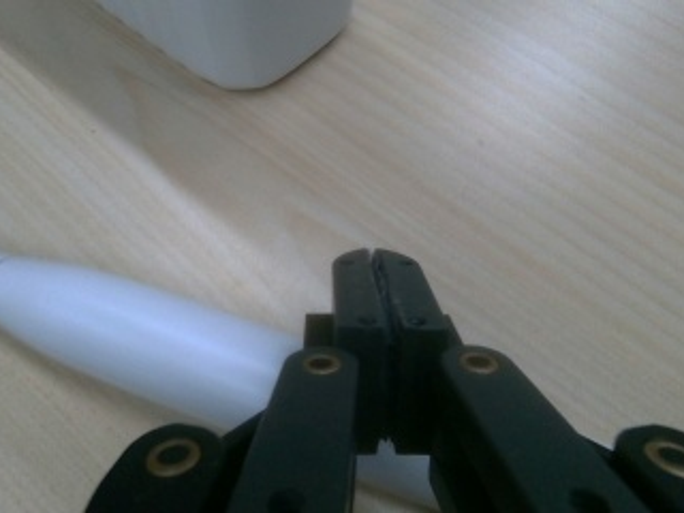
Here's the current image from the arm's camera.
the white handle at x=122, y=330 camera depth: 4 inches
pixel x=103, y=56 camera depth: 6 inches
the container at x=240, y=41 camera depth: 5 inches
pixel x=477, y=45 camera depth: 7 inches
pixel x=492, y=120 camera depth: 7 inches
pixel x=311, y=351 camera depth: 3 inches
